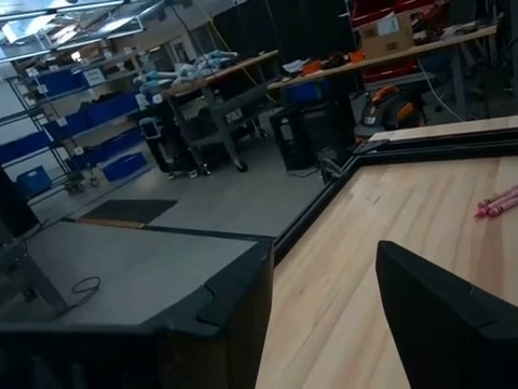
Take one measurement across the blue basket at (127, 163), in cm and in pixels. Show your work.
Real size ≈ 54.1 cm
Opposite edges: (106, 176), (143, 156)
Size in the image = √((143 − 106)² + (176 − 156)²) = 42 px
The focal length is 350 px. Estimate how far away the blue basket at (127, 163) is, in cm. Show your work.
Distance from the camera = focal length × real size ÷ size in the image = 350 × 54.1 ÷ 42 = 450.8 cm
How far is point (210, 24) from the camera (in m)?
4.904
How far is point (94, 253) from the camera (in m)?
2.958
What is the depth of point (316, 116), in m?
2.882
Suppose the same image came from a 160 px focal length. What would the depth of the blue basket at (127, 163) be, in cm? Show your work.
Distance from the camera = focal length × real size ÷ size in the image = 160 × 54.1 ÷ 42 = 206.1 cm
